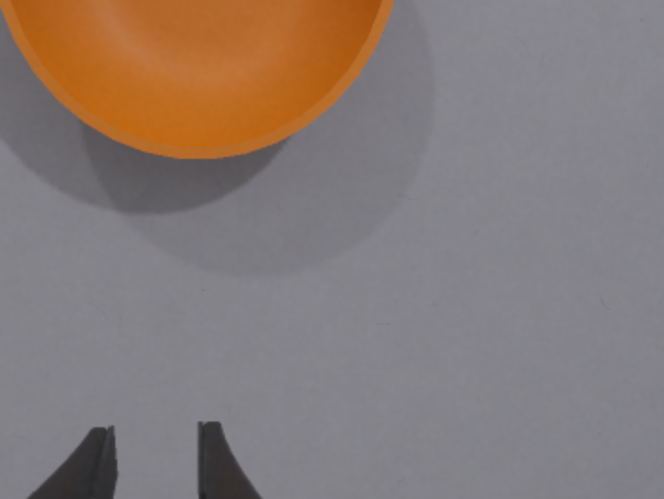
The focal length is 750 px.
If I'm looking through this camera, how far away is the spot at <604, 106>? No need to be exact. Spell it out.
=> twenty-four centimetres
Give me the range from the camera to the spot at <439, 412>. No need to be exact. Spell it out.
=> twenty-six centimetres
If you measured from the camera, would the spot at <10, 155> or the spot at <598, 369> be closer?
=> the spot at <10, 155>
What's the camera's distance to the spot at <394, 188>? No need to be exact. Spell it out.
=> twenty-four centimetres
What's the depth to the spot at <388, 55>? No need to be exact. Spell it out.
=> twenty-three centimetres
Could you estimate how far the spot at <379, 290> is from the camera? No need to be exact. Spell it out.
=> twenty-five centimetres
